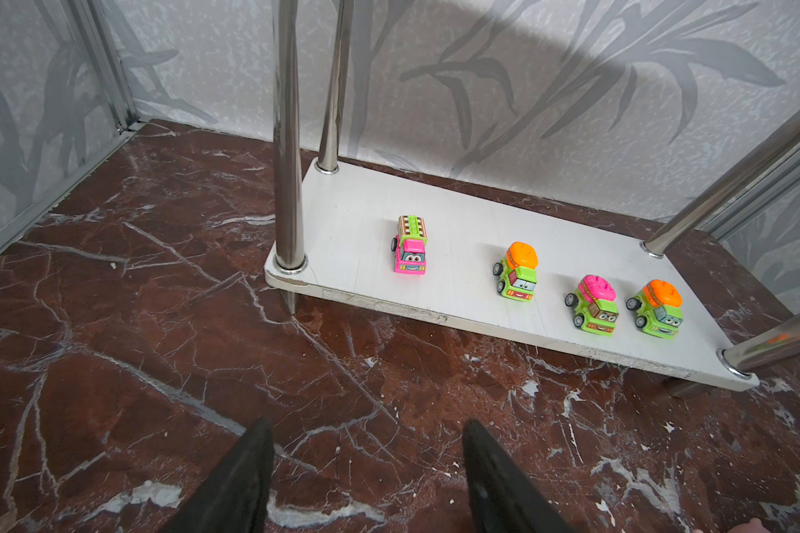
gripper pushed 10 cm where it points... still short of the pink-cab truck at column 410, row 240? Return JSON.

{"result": true}

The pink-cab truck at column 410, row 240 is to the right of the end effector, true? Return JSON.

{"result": true}

